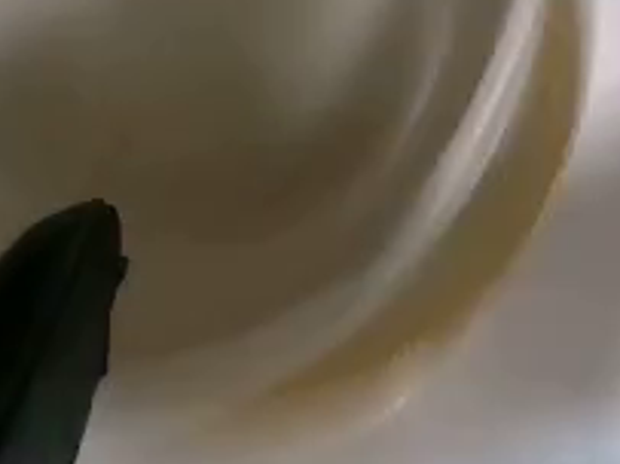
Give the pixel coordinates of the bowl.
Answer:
(129, 50)

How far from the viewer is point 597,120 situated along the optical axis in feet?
0.604

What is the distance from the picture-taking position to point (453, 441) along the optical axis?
191mm

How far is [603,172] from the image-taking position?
7.19 inches

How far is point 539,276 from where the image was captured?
0.187 m
